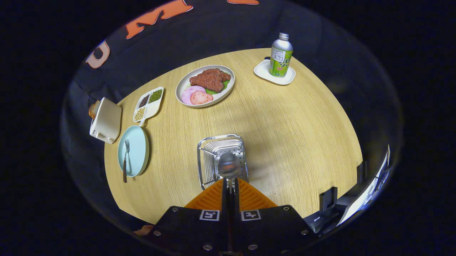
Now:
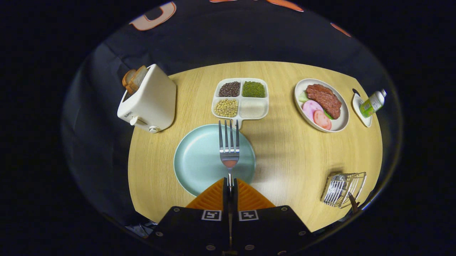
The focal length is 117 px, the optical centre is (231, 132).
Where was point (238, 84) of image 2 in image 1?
[149, 95]
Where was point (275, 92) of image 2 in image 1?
[171, 91]
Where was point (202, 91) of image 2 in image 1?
[133, 107]
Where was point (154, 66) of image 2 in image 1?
[103, 99]
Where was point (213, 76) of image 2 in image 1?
[140, 94]
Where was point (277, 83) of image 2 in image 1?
[175, 83]
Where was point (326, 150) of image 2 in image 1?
[209, 123]
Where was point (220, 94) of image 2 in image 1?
[139, 106]
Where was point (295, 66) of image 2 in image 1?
[197, 62]
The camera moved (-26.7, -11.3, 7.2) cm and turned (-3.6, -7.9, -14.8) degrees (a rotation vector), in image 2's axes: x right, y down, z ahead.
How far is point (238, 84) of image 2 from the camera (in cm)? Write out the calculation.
In image 1: (149, 95)
Lens distortion: too large to triangulate
Estimated depth ≈ 35.5 cm
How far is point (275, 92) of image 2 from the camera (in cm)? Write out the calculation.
In image 1: (171, 91)
Lens distortion: too large to triangulate
Estimated depth ≈ 33.1 cm
